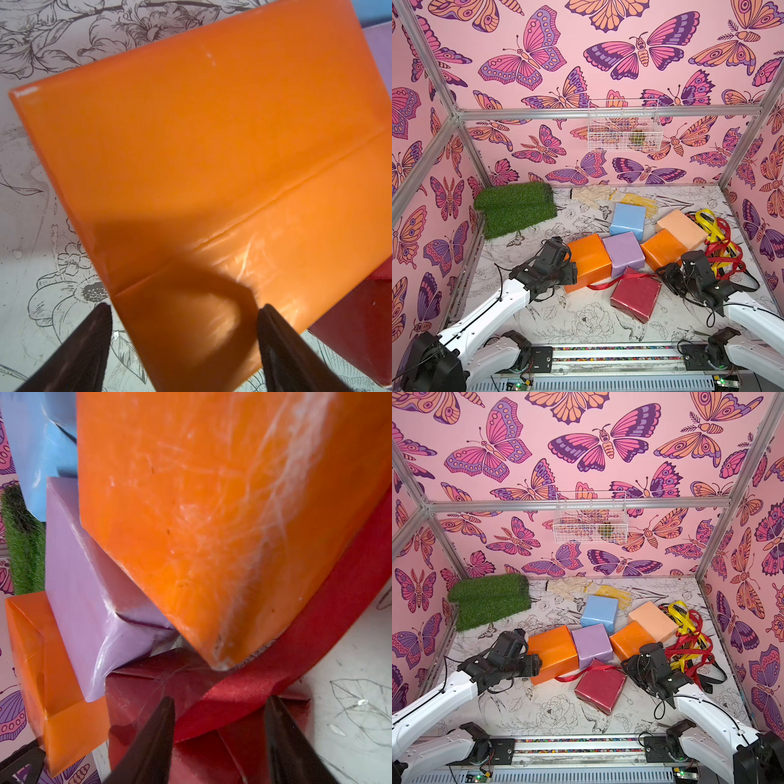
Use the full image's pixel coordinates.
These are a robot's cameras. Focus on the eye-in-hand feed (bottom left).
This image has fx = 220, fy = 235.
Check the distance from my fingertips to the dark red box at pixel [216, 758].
27 millimetres
